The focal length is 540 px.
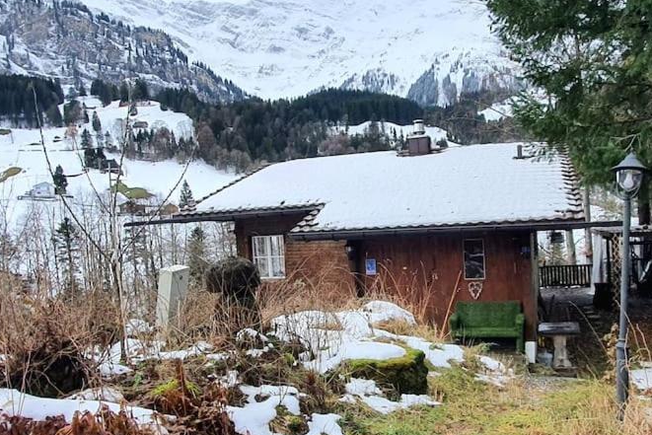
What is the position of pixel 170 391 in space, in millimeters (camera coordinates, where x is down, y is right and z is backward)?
(1078, -958, -3353)

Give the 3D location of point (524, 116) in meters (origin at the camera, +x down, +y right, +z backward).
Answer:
(-1.23, 2.44, -6.53)

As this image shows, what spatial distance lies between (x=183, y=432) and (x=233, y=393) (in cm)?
75

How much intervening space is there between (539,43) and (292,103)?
4481 cm

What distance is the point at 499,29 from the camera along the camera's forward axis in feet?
22.3

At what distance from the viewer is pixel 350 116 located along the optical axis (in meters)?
44.9

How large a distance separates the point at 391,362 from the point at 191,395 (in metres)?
2.16

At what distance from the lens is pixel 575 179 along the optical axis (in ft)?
34.3

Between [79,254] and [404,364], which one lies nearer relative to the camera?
[404,364]

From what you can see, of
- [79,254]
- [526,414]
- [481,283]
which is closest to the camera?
[526,414]

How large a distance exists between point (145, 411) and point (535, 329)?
7737 mm

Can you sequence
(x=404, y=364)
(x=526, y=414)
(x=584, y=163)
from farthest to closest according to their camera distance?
(x=584, y=163) → (x=404, y=364) → (x=526, y=414)

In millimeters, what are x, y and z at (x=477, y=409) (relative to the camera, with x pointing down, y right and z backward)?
(1778, 1405, -4760)

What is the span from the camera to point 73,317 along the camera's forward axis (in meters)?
3.69

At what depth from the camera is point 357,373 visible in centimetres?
488

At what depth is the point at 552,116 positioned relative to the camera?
632cm

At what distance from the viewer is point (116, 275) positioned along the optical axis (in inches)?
175

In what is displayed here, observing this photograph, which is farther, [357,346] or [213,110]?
[213,110]

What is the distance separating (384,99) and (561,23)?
44.9 meters

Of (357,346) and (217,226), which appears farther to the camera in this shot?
(217,226)

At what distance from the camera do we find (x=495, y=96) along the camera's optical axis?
15684mm

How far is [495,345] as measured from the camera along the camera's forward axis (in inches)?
364

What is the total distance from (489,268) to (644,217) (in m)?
9.15
